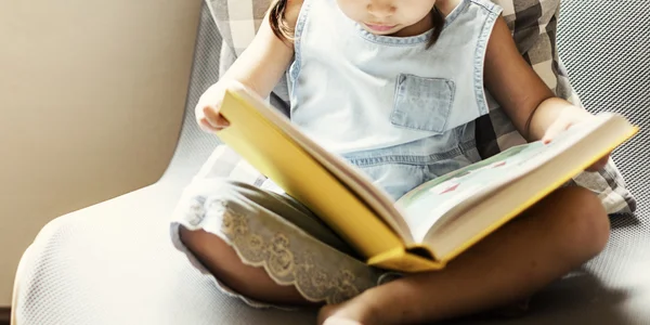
Of the book page seen at column 531, row 183 and the spot at column 511, row 81, which is a longer way from the camera? the spot at column 511, row 81
distance from camera to the white lace shorts? about 1.30 m
Quick one: depth of the spot at column 221, row 212? about 1.29 m
Can you tell how far the spot at column 520, row 4 is from the camera? about 1.60 m
Measure the straight-line distance from the white lace shorts seen at column 273, row 241 to the book page seen at column 531, row 183. about 0.29 m
Depth estimate for the spot at column 577, row 60, please. about 1.69 m
How far off is the spot at column 577, row 60 from the spot at column 511, row 81? about 0.21 m
